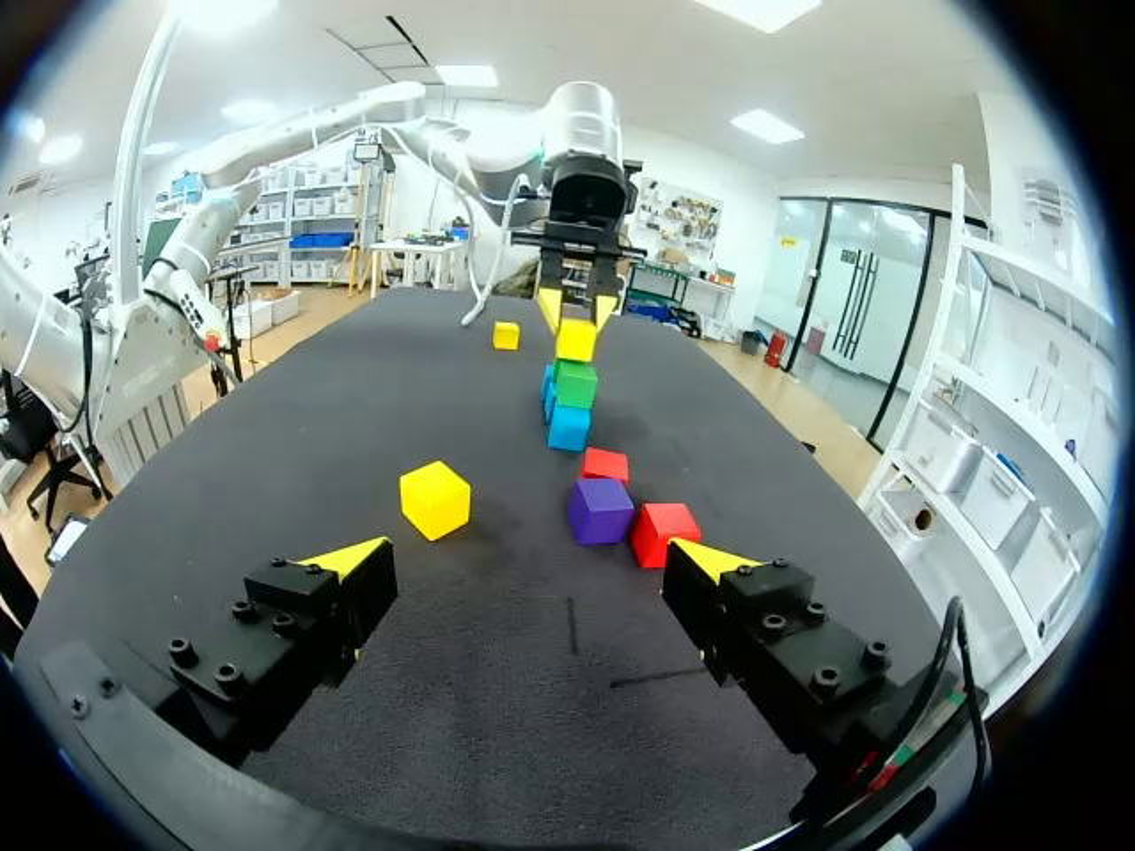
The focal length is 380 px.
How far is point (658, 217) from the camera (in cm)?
416.3
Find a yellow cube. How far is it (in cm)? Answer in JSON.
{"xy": [433, 499], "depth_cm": 19.5}
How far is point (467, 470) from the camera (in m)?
0.269
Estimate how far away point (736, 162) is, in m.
3.683
